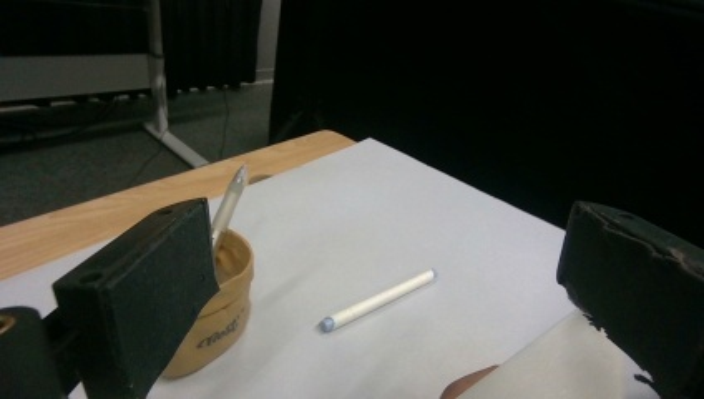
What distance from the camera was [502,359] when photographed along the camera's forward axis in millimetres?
327

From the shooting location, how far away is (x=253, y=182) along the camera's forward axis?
20.22 inches

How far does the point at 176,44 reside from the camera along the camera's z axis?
6.699 feet

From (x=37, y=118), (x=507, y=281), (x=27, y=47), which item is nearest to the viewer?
(x=507, y=281)

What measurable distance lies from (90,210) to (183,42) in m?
2.022

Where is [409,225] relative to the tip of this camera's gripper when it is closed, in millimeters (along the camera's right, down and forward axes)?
(66, 25, 361)

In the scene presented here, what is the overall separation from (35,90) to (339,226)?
1510 mm

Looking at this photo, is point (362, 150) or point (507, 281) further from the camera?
point (362, 150)

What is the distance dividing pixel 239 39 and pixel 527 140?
1.985 meters

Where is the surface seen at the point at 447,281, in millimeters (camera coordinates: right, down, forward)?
(105, 90, 398)

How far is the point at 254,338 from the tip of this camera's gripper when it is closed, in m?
0.223

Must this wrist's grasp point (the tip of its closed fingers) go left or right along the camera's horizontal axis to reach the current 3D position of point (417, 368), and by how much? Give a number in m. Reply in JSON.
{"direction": "right", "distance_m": 0.045}

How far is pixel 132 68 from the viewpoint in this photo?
5.003ft

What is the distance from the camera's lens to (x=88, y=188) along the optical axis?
52.63 inches

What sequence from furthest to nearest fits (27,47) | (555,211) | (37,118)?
(37,118) > (27,47) > (555,211)

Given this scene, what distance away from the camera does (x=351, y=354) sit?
0.975 feet

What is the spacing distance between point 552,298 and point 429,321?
0.553 feet

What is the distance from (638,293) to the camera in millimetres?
67

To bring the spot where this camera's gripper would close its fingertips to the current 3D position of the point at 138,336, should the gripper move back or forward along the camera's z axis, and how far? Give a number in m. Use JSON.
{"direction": "back", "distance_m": 0.050}

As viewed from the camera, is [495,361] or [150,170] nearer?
[495,361]

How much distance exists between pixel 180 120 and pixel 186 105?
0.226 m

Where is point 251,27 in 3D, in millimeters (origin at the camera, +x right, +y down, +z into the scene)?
(-663, -1140, 2371)

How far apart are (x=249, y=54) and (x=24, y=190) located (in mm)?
1611

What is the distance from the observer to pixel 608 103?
0.943m

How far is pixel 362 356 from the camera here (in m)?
0.298

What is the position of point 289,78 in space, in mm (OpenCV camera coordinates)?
(-261, -508, 1512)
